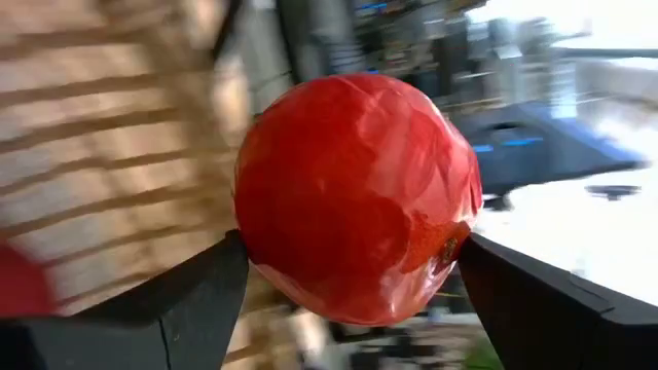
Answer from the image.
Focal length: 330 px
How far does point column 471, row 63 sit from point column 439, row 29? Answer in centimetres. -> 47.3 cm
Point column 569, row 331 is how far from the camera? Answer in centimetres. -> 6.4 cm
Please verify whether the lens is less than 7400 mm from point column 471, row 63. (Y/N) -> Y
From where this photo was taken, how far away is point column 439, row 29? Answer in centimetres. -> 329.0 cm
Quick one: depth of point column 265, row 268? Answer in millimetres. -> 97 mm
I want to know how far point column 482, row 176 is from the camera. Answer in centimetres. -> 70.8 cm
